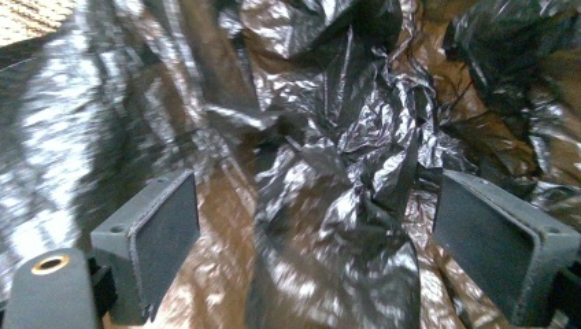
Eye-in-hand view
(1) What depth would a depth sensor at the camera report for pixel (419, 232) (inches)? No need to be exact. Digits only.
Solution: 7
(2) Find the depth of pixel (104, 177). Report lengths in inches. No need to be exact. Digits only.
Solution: 8
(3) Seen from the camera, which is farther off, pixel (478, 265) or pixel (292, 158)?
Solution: pixel (292, 158)
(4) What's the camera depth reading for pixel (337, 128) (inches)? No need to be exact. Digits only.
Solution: 9
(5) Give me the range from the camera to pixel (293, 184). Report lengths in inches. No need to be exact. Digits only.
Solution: 8
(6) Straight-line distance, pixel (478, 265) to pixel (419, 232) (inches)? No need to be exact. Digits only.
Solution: 4
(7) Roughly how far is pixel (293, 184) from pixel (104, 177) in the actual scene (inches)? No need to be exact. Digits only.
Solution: 5
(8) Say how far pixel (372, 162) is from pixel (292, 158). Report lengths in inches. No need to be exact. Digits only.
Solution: 2
